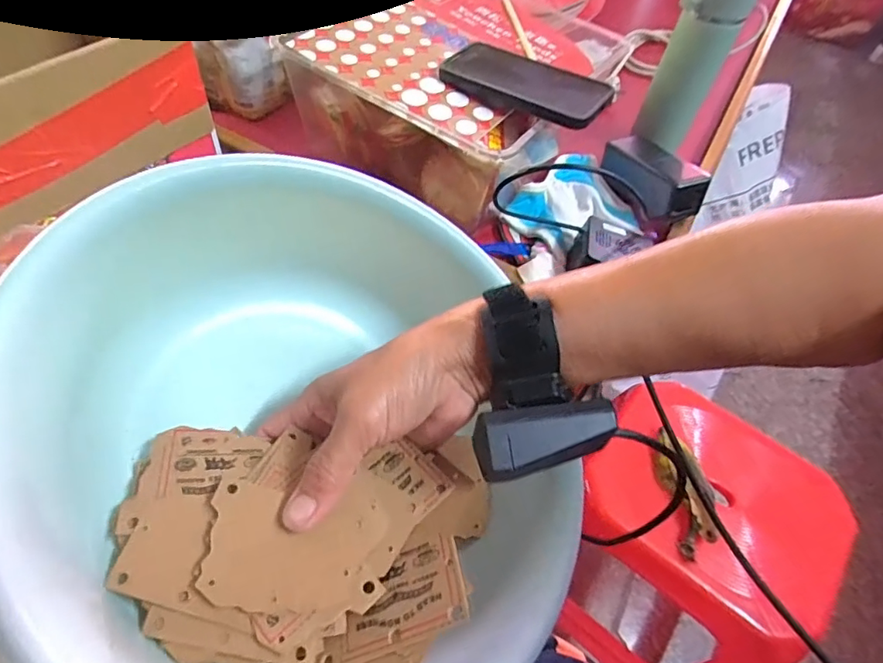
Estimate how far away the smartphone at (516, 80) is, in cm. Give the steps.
Edges: (444, 61), (601, 112)
Real span across the line of sight ≈ 16.7 cm
Span in the image = √((601 − 444)² + (112 − 61)²) = 165 px
Focal length ≈ 520 px
Depth = focal length × real span / span in the image = 520 × 16.7 / 165 = 52.6 cm
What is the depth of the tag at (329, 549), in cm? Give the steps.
Edges: (210, 538), (418, 521)
Real span across the line of sight ≈ 10.4 cm
Span in the image = √((418 − 210)² + (538 − 521)²) = 209 px
Depth = focal length × real span / span in the image = 520 × 10.4 / 209 = 25.9 cm
